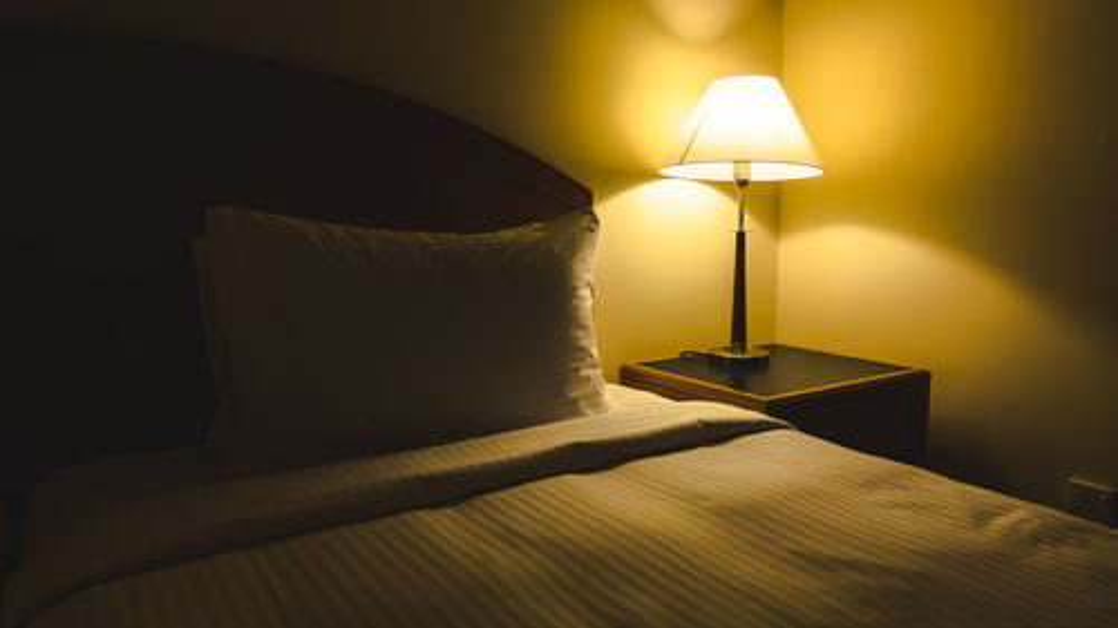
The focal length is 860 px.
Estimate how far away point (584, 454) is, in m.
1.25
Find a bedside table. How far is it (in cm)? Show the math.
Position in the image: (808, 394)
Edges: (624, 365), (926, 414)
Span in the image = sqrt((926 - 624)^2 + (414 - 365)^2) = 306 px
Real span ≈ 65.1 cm
Distance from the camera = focal length * real span / span in the image = 860 * 65.1 / 306 = 183.0 cm
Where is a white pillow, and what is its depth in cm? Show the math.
Position in the image: (399, 334)
Edges: (224, 343), (591, 325)
Span in the image = sqrt((591 - 224)^2 + (343 - 325)^2) = 367 px
Real span ≈ 55.8 cm
Distance from the camera = focal length * real span / span in the image = 860 * 55.8 / 367 = 130.8 cm
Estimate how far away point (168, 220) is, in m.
1.46
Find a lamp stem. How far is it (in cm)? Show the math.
Position in the image: (738, 278)
Edges: (736, 349), (741, 179)
Span in the image = sqrt((741 - 736)^2 + (349 - 179)^2) = 170 px
Real span ≈ 39.8 cm
Distance from the camera = focal length * real span / span in the image = 860 * 39.8 / 170 = 201.3 cm
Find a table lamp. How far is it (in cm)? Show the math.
Position in the image: (743, 157)
Edges: (736, 358), (747, 77)
Span in the image = sqrt((747 - 736)^2 + (358 - 77)^2) = 281 px
Real span ≈ 60.4 cm
Distance from the camera = focal length * real span / span in the image = 860 * 60.4 / 281 = 184.9 cm
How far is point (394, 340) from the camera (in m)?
1.29
